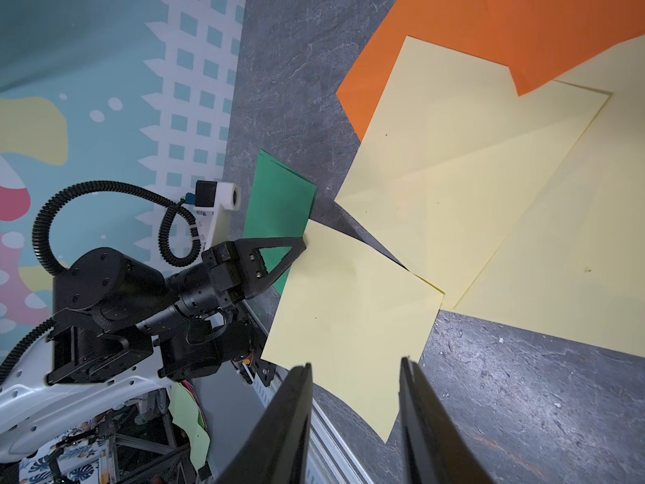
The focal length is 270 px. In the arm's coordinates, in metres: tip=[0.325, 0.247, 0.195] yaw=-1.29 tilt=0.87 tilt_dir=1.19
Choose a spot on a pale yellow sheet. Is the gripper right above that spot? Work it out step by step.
Pale yellow sheet: pixel (358, 309)
Where the gripper would land: (500, 305)
Offset right in the image ≈ -0.165 m
Offset up in the image ≈ -0.031 m
Image right, in the arm's axes = (cos(yaw), sin(yaw)) = (cos(-1.29), sin(-1.29)) = (0.277, -0.961)
Image up, in the arm's axes = (-sin(yaw), cos(yaw)) = (0.961, 0.277)
Move = offset right · image right + offset up · image up = -0.165 · (0.277, -0.961) + (-0.031) · (0.961, 0.277) = (-0.075, 0.150) m
Target = tip + move = (0.325, 0.247) + (-0.075, 0.150) = (0.250, 0.397) m
Distance to move = √((-0.075)² + 0.150²) = 0.168 m
Lined up (within 0.02 m)? 0.168 ≥ 0.02, so no
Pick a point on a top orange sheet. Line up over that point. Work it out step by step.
Top orange sheet: pixel (540, 37)
Where the gripper would land: (500, 305)
Offset right in the image ≈ 0.031 m
Offset up in the image ≈ 0.197 m
Image right, in the arm's axes = (cos(yaw), sin(yaw)) = (cos(-1.29), sin(-1.29)) = (0.277, -0.961)
Image up, in the arm's axes = (-sin(yaw), cos(yaw)) = (0.961, 0.277)
Move = offset right · image right + offset up · image up = 0.031 · (0.277, -0.961) + 0.197 · (0.961, 0.277) = (0.198, 0.025) m
Target = tip + move = (0.325, 0.247) + (0.198, 0.025) = (0.523, 0.272) m
Distance to move = √(0.198² + 0.025²) = 0.200 m
Lined up before moving (within 0.02 m)? 0.200 ≥ 0.02, so no
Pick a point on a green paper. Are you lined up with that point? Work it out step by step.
Green paper: pixel (282, 195)
Where the gripper would land: (500, 305)
Offset right in the image ≈ -0.333 m
Offset up in the image ≈ 0.121 m
Image right, in the arm's axes = (cos(yaw), sin(yaw)) = (cos(-1.29), sin(-1.29)) = (0.277, -0.961)
Image up, in the arm's axes = (-sin(yaw), cos(yaw)) = (0.961, 0.277)
Move = offset right · image right + offset up · image up = -0.333 · (0.277, -0.961) + 0.121 · (0.961, 0.277) = (0.024, 0.354) m
Target = tip + move = (0.325, 0.247) + (0.024, 0.354) = (0.349, 0.601) m
Distance to move = √(0.024² + 0.354²) = 0.355 m
Lined up (within 0.02 m)? 0.355 ≥ 0.02, so no
